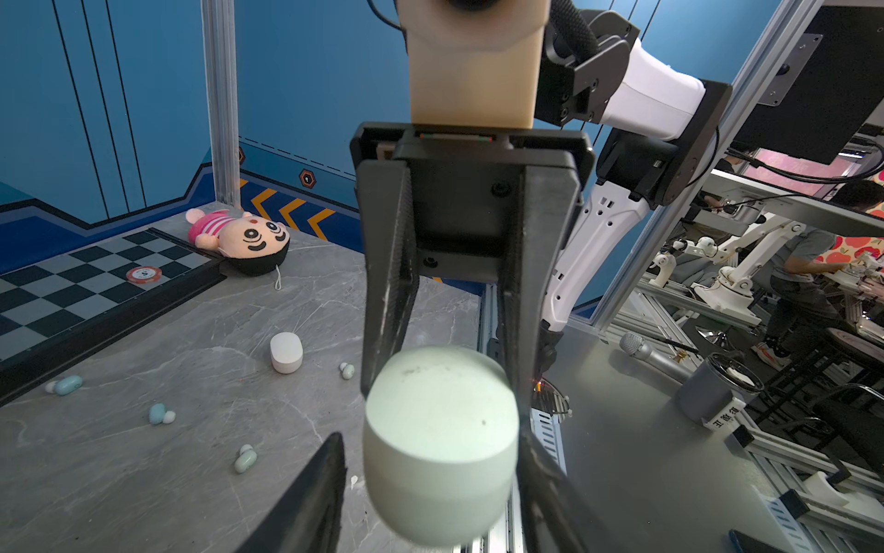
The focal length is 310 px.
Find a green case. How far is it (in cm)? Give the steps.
Pixel: (440, 431)
Endpoints: (363, 447), (517, 447)
Apparent span = 517 − 363 = 154 px
Actual span ≈ 3.6 cm
Depth = focal length × actual span ÷ apparent span = 310 × 3.6 ÷ 154 = 7.2 cm
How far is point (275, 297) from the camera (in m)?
0.562
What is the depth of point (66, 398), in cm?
34.2
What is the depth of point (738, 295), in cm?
104.2
